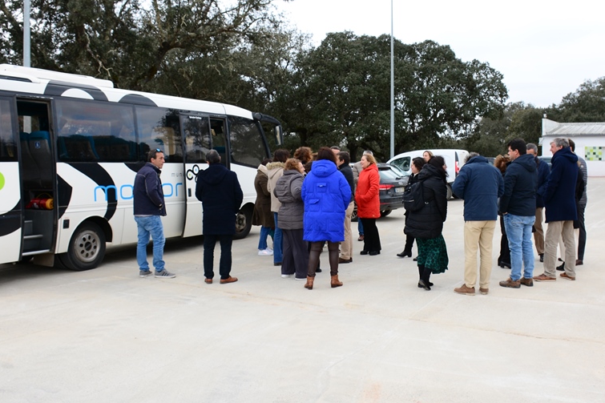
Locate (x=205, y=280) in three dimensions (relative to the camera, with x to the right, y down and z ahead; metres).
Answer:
(-1.40, 1.14, 8.91)

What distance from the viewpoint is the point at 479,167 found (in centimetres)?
767

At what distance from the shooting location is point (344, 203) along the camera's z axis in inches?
337

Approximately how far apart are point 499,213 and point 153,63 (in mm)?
16151

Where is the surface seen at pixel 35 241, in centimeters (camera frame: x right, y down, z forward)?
(-399, 59, 925)

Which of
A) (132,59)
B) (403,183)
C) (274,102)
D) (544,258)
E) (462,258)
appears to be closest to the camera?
(544,258)

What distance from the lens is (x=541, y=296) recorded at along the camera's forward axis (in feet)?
25.1

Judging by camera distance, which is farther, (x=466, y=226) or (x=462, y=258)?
(x=462, y=258)

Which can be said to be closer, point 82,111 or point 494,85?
point 82,111

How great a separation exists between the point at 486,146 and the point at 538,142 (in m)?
14.7

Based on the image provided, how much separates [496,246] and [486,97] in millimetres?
26658

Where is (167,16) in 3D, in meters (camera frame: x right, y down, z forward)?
(-4.65, -6.41, 20.90)

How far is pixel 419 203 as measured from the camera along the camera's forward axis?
7.89 m

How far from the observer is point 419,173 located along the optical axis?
26.5 feet

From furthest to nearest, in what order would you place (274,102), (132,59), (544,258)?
(274,102) → (132,59) → (544,258)

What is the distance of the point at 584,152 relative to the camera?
150ft

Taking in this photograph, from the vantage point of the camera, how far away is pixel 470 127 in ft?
123

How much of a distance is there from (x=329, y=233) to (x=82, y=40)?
14837mm

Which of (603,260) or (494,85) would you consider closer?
(603,260)

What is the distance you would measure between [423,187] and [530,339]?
255 centimetres

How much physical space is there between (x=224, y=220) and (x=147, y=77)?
14.8 m

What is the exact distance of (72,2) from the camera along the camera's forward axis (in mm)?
18796

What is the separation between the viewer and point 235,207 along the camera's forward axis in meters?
8.72
